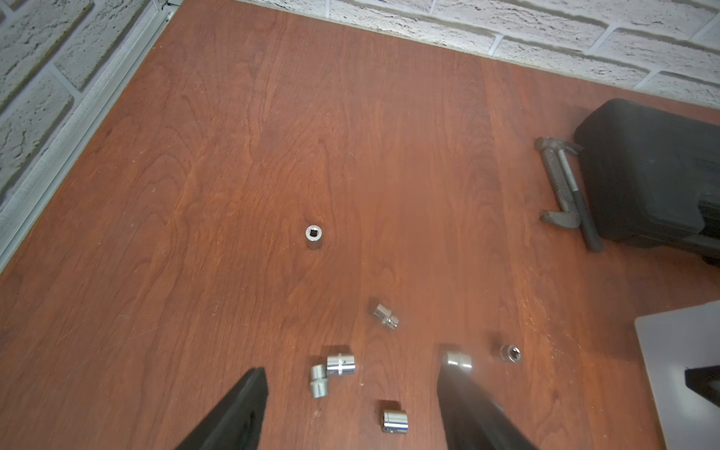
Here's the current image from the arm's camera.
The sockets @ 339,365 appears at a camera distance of 0.222 meters.
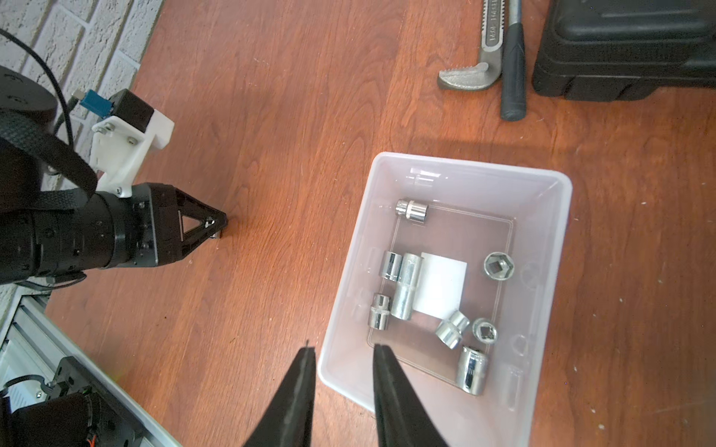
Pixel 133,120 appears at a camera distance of 0.219 meters.
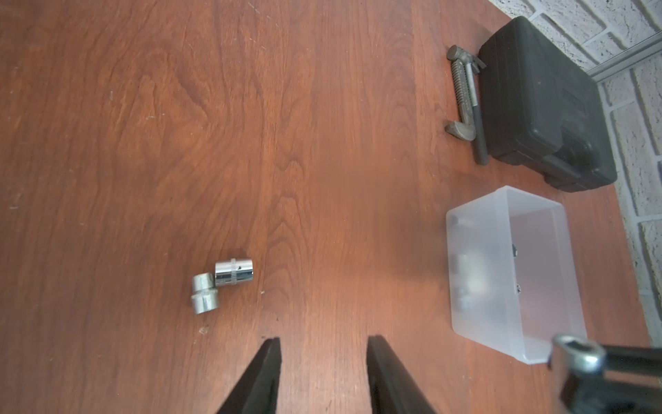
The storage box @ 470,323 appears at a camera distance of 0.234 meters.
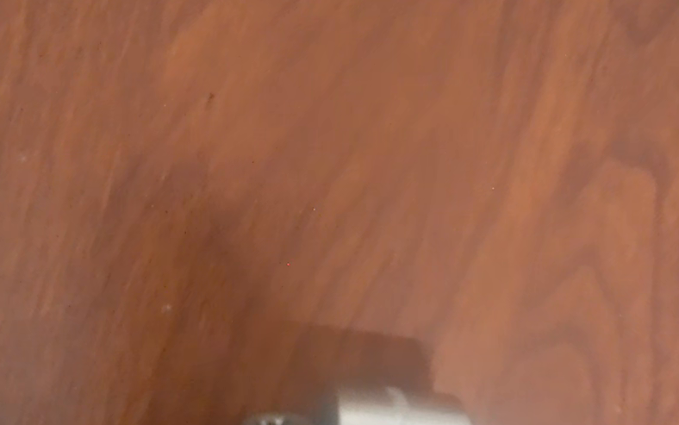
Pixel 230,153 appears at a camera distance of 0.106 meters.
